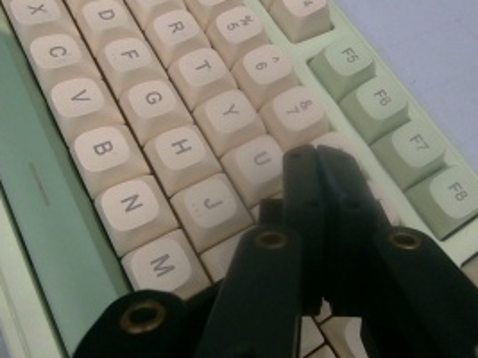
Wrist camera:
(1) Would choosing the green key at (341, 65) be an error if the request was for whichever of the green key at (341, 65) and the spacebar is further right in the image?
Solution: No
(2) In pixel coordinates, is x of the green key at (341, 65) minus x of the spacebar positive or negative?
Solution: Positive
